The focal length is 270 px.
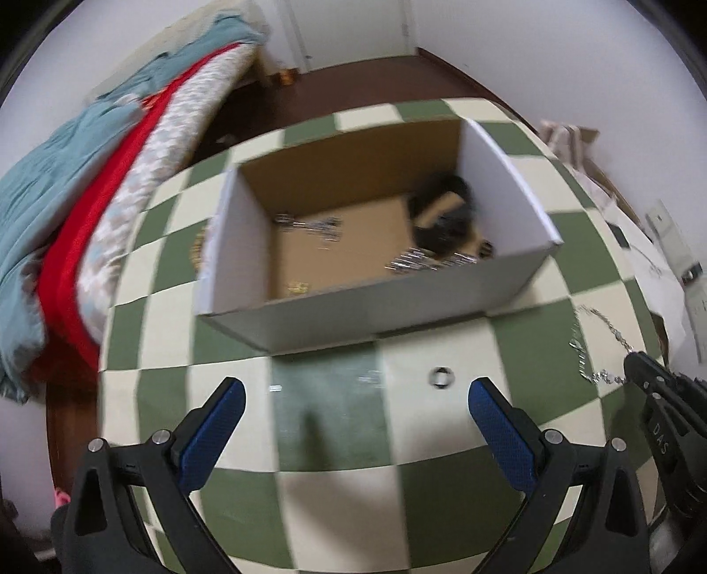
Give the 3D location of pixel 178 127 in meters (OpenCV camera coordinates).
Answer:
(-0.439, -0.426, 0.461)

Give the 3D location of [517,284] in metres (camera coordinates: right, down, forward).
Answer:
(0.093, -0.009, 0.136)

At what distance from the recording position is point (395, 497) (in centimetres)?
12.8

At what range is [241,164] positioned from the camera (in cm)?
16.6

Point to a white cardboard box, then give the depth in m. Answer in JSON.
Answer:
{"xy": [376, 304], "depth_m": 0.131}

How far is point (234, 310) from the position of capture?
11.6 cm

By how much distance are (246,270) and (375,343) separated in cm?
9.6

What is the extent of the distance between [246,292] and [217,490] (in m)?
0.147

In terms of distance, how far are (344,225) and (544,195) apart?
0.627 feet

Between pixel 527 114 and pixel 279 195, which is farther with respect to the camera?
pixel 527 114

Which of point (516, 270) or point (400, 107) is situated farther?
point (400, 107)

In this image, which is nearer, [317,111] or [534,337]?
[534,337]

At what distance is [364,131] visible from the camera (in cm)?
16.0

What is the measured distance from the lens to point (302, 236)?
0.701 ft

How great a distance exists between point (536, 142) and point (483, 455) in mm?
330

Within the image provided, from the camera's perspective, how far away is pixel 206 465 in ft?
0.221

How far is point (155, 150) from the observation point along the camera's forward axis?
40.2 cm

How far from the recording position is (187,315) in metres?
0.204

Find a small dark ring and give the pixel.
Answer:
(442, 379)
